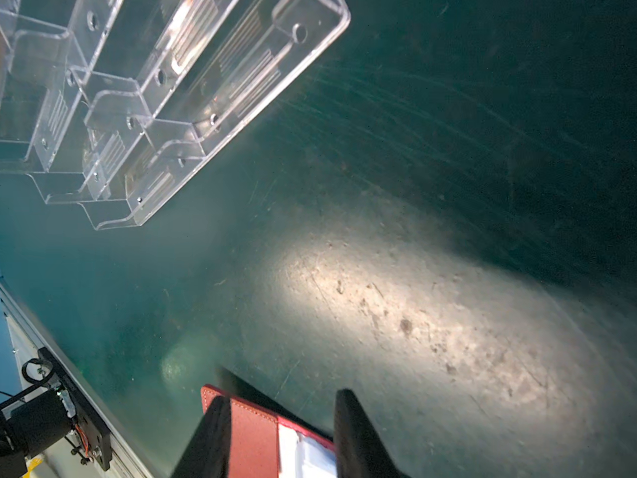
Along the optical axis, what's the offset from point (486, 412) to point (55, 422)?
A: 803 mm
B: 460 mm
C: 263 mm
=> C
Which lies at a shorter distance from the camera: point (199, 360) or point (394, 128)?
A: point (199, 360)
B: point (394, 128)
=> B
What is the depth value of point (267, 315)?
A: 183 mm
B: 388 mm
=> A
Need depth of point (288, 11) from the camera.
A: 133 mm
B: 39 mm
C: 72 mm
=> A
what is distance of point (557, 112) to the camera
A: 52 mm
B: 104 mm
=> B
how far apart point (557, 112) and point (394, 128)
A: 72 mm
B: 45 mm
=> B
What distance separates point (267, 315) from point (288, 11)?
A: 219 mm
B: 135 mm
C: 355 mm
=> B
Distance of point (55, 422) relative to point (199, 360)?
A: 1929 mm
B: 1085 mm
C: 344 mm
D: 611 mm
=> C
